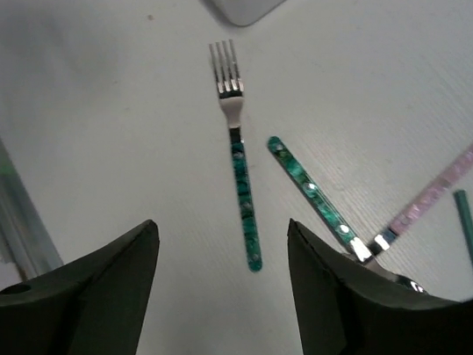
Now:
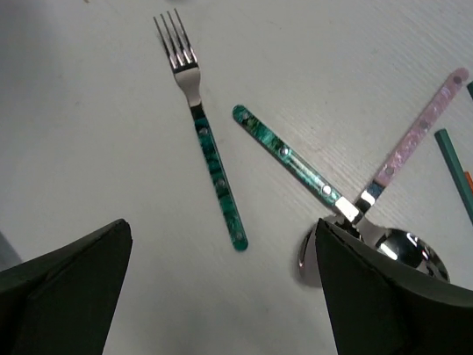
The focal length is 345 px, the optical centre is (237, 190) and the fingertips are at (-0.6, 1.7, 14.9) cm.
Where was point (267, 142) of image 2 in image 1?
[295, 175]
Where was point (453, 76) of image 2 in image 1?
out of view
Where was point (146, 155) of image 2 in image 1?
[182, 167]
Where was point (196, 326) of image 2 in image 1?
[202, 332]
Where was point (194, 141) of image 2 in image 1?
[228, 160]
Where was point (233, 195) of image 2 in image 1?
[255, 219]
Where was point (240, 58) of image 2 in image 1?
[282, 92]
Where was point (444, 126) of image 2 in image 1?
[464, 188]
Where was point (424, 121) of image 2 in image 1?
[445, 180]
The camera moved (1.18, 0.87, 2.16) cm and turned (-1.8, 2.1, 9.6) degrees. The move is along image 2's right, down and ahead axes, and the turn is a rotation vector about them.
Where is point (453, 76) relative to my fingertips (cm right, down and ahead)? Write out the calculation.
In image 1: out of view, so can't triangulate
Depth by eye ≈ 27.2 cm
Right of the camera ≈ 17.3 cm
Down from the camera ≈ -9.2 cm
Offset = (right, down, depth) - fingertips = (17.3, -9.2, 27.2) - (-0.6, 1.7, 14.9) = (17.9, -10.9, 12.3) cm
Would the fingertips close on that exact spot? no
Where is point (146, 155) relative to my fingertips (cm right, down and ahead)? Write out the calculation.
In image 1: (182, 167)
Lens distortion: small
With the camera's turn undone = (182, 167) rotated by (1.8, -2.1, -9.6) degrees = (165, 167)
Parallax in x = 165 - 146 = 19 px
Pixels from centre = 165 - 237 = -72 px
Depth = (focal length · move right - pixels from centre · move ahead) / parallax = (345 · 1.18 - (-72) · 2.16) / 19 = (407.1 - (-155.52)) / 19 = 562.62 / 19 = 29.6 cm
Right of the camera = (x - centre x) · depth / focal length = (146 - 237) · 29.6 / 345 = -7.8 cm
Down from the camera = (y - centre y) · depth / focal length = (155 - 190) · 29.6 / 345 = -3.0 cm
Offset = (right, down, depth) - fingertips = (-7.8, -3.0, 29.6) - (-0.6, 1.7, 14.9) = (-7.2, -4.7, 14.7) cm
Would the fingertips close on that exact spot? no
